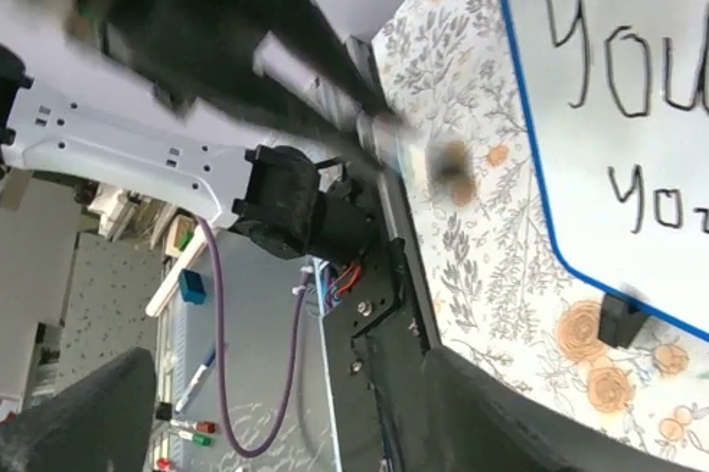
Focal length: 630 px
Operator: How far should the end effector advance along its axis to be level with the whiteboard seen at (x=706, y=61), in cm? Roughly is fine. Leave out the unit.
Robot: 13
Operator: left or right of the gripper, the whiteboard seen at (x=706, y=61)?
Robot: right
